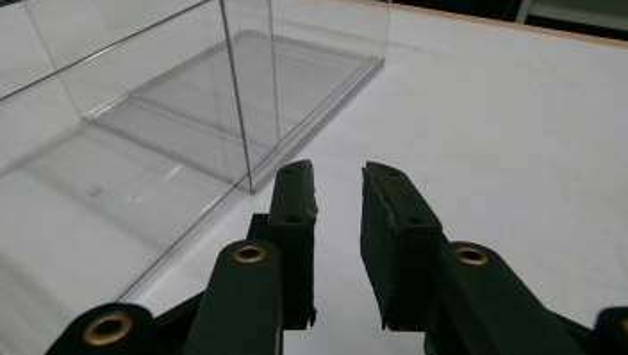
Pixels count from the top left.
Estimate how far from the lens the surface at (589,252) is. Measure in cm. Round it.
19
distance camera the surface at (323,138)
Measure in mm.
264
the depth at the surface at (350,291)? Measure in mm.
178
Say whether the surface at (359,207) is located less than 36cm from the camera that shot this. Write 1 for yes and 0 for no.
1
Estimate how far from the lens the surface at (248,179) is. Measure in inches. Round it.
9
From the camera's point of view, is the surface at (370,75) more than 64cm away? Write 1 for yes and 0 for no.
0
